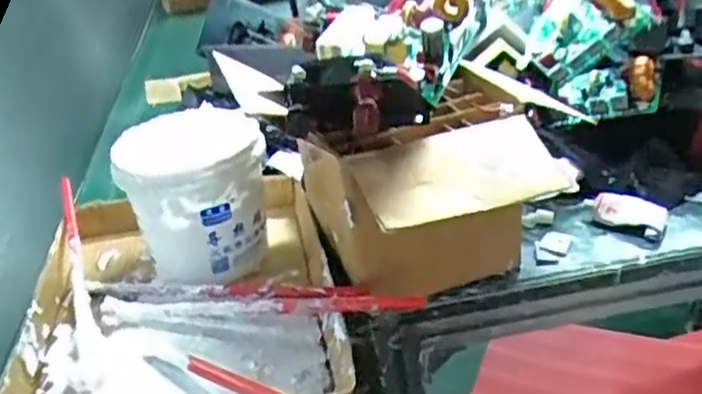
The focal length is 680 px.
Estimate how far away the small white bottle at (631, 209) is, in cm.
57.7
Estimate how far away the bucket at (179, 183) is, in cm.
59.9
